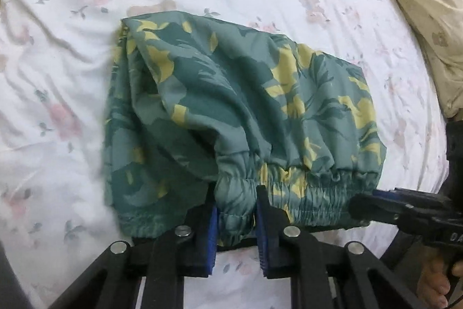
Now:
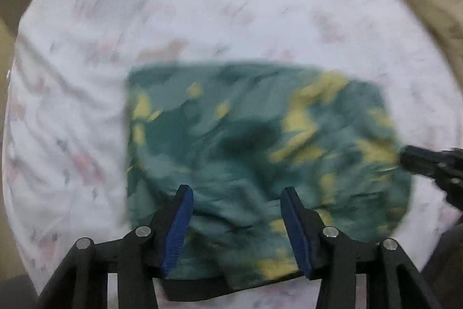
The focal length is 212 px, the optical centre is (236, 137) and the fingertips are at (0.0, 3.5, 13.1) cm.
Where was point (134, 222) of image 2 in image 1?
[108, 176]
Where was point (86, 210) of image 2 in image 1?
[60, 164]
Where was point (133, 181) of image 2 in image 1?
[109, 134]
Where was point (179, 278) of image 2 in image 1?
[150, 236]
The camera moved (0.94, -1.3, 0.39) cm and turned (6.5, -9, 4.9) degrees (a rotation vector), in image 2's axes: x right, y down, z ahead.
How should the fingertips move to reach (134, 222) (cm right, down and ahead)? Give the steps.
Same point in image 1: (108, 176)
Lens distortion: significant, but it mostly cancels in the depth
With the camera's turn undone = (108, 176) rotated by (-6.5, 9, -4.9) degrees = (151, 207)
Disparity in x = 151 - 134 = 17 px
Pixels from centre = 151 - 236 = -85 px
Depth = (focal length * move right - pixels from centre * move ahead) / disparity = (212 * 0.94 - (-85) * 0.39) / 17 = (199.28 - (-33.15)) / 17 = 232.43 / 17 = 13.7 cm
Right of the camera ~ -7.7 cm
Down from the camera ~ 6.4 cm
Offset = (right, down, depth) - fingertips = (-7.7, 6.4, 13.7) - (0.0, 3.5, 13.1) = (-7.7, 2.9, 0.6) cm
Between the fingers? no
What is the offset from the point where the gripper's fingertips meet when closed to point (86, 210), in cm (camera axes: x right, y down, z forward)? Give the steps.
Same point in image 1: (60, 164)
Lens distortion: too large to triangulate
Depth ~ 13.6 cm
Right of the camera ~ -12.5 cm
Down from the camera ~ 6.1 cm
Offset = (right, down, depth) - fingertips = (-12.5, 6.1, 13.6) - (0.0, 3.5, 13.1) = (-12.5, 2.6, 0.5) cm
Between the fingers? no
